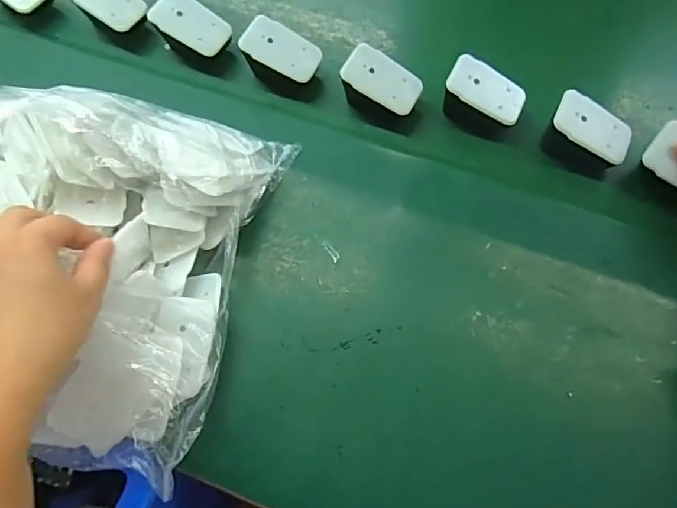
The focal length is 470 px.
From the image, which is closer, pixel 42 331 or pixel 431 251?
pixel 42 331

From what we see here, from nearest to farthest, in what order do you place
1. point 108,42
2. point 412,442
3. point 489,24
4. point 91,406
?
point 91,406
point 412,442
point 108,42
point 489,24

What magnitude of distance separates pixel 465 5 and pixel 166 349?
65.6 centimetres

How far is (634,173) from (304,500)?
0.376 m

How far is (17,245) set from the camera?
26.7 cm

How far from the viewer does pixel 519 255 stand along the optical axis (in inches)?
14.69

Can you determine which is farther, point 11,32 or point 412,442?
point 11,32

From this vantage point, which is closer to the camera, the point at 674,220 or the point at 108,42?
the point at 674,220

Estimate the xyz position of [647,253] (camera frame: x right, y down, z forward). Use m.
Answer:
(0.267, 0.000, 0.383)

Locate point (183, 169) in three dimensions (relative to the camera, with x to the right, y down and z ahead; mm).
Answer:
(-107, -59, 349)

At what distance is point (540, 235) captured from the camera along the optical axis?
40.0cm

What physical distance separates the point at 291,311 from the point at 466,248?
0.491 feet

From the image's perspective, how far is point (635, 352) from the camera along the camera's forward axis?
333 mm

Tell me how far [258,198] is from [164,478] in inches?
8.30

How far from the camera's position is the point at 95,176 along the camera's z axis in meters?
0.367

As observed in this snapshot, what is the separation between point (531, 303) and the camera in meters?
0.358

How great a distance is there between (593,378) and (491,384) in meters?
0.076

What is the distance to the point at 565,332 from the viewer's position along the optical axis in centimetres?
34.9

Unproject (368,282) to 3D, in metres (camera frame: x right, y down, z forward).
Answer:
(0.025, 0.024, 0.378)

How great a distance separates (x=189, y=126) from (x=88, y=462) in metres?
0.247

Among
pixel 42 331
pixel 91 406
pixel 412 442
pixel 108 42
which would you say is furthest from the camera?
pixel 108 42

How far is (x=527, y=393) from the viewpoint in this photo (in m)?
0.344

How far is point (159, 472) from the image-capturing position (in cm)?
30.8
